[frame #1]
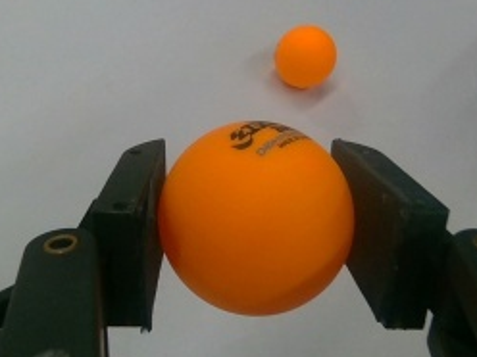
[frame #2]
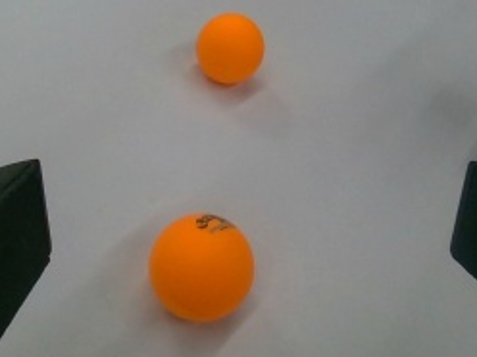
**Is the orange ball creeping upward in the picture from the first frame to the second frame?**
no

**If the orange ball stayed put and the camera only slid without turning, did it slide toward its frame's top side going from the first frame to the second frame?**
yes

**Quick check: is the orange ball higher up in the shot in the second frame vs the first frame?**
no

